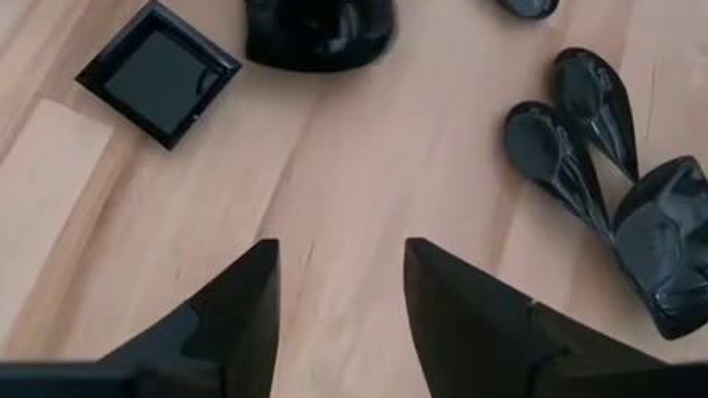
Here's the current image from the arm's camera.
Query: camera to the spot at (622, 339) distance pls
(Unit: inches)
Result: 12.8 in
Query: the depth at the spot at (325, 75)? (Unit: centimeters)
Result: 29.9 cm
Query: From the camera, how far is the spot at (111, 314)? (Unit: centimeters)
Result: 24.5 cm
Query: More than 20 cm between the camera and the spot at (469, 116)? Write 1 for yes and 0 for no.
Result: 1
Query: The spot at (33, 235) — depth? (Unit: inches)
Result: 9.4 in
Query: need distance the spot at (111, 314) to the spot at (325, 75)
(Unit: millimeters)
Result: 176 mm
